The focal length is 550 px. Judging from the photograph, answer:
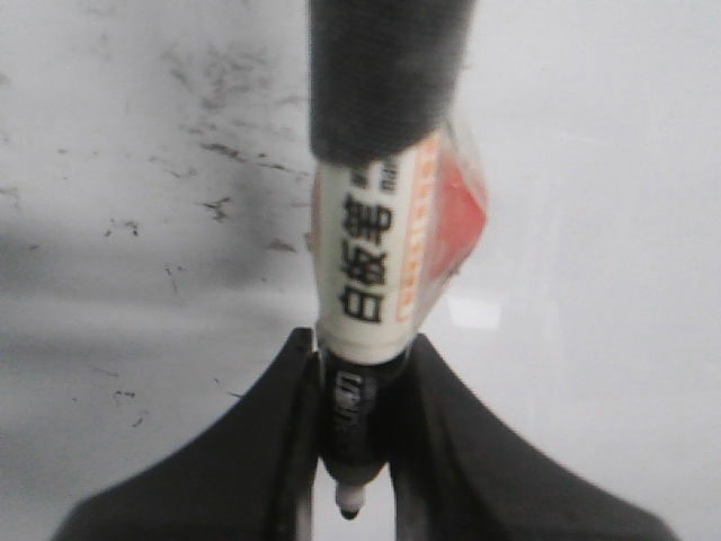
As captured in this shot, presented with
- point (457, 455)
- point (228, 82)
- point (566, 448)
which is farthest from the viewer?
point (566, 448)

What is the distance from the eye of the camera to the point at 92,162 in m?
0.138

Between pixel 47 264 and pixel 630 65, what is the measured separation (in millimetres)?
158

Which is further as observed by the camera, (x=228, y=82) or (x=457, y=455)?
(x=228, y=82)

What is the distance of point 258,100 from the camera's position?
0.130 metres

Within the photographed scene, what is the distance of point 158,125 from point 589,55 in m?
0.102

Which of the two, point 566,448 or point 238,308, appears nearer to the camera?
point 238,308

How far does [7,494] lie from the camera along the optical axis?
8.45 inches

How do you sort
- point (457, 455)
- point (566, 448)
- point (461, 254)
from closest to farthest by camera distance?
point (457, 455), point (461, 254), point (566, 448)

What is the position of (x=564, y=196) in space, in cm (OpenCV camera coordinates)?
(5.4, -1.3, 14.8)

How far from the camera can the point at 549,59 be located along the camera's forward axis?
12.7 cm

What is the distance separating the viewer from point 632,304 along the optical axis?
169 mm

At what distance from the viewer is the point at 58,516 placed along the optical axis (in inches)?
8.84

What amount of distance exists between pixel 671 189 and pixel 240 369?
0.137 m

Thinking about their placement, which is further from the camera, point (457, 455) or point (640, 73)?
point (640, 73)

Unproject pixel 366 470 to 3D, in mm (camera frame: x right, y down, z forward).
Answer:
(1, 44, 108)

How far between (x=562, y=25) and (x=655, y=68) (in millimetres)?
25

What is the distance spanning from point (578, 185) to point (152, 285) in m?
0.121

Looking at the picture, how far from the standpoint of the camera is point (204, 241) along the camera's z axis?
152mm

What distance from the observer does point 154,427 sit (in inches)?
7.62

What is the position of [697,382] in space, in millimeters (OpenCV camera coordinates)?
(114, 47, 189)

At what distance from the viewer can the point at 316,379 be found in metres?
0.101

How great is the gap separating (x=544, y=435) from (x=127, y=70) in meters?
0.179
